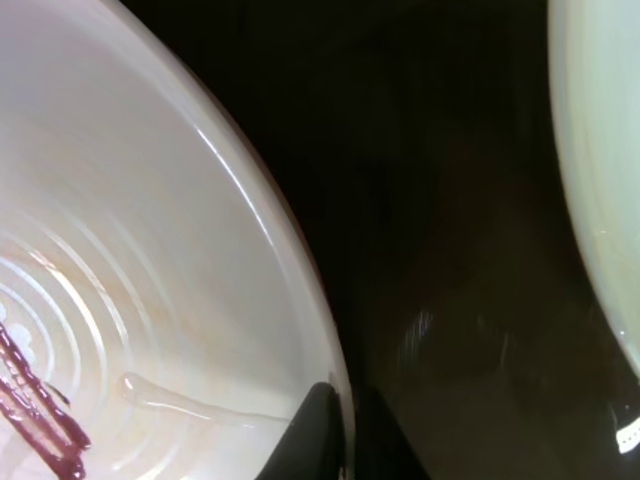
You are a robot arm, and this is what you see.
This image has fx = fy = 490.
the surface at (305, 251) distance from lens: 9 cm
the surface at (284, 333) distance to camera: 10 cm
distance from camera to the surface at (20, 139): 10 cm
